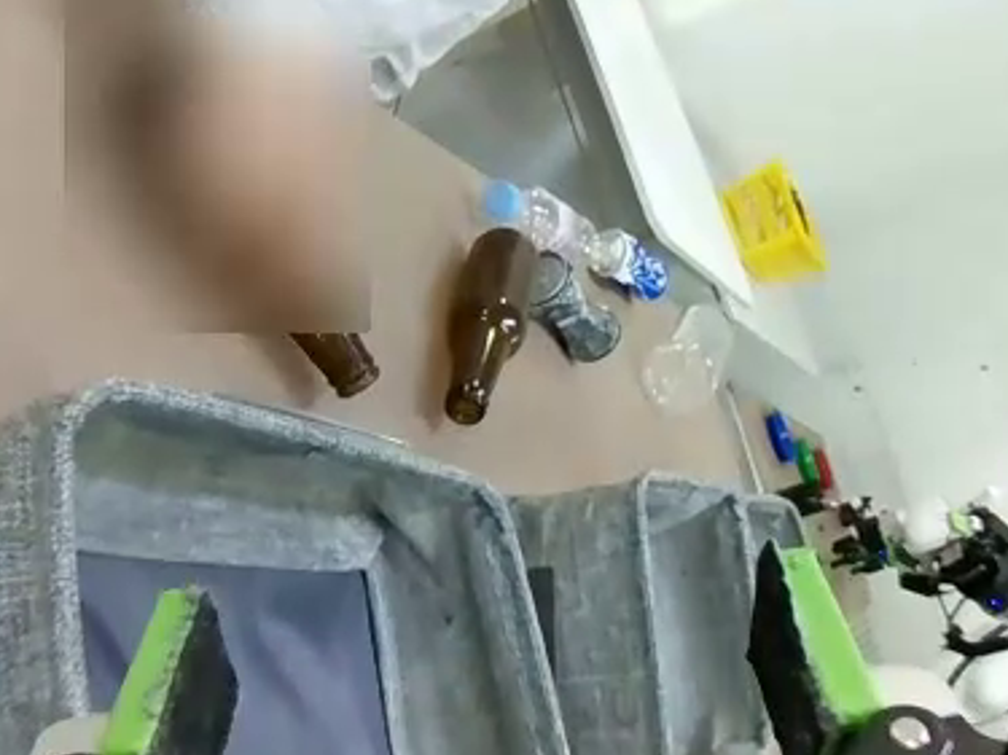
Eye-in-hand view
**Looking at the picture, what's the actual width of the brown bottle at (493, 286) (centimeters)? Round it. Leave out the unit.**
5

